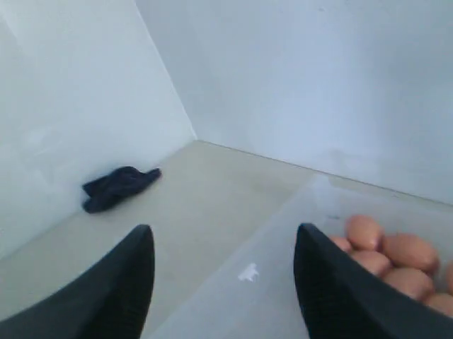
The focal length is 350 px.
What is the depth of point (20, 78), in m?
0.761
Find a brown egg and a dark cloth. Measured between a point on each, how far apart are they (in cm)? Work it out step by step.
Brown egg: at (364, 232), depth: about 41.2 cm
Dark cloth: at (126, 181), depth: about 86.3 cm
Difference across the image: about 40.8 cm
Depth difference = 86.3 - 41.2 = 45.1 cm
Distance = sqrt(difference across the image^2 + depth difference^2) = sqrt(40.8^2 + 45.1^2) = 60.8 cm
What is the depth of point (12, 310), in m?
0.615
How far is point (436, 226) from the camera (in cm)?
41.1
